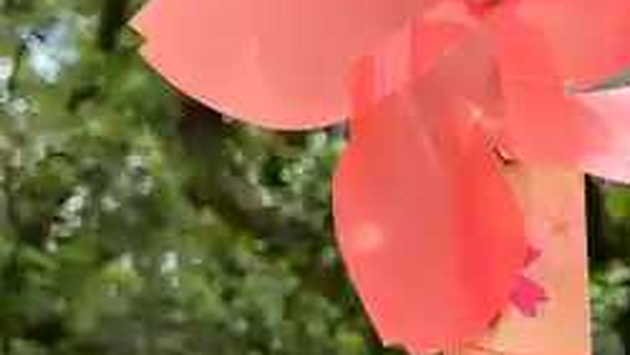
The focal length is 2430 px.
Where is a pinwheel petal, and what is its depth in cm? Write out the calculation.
Pixel: (427, 217)
Edge pixels: (409, 84), (444, 348)
Size in the image = sqrt((444 - 409)^2 + (348 - 84)^2) = 266 px
True size: about 4.8 cm
Distance from the camera = focal length * true size / size in the image = 2430 * 4.8 / 266 = 43.8 cm
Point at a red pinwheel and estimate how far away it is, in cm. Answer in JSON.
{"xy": [482, 21], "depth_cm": 44.2}
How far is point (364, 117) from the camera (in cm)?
44.0
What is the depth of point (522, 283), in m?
0.45
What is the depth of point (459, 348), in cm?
44.1
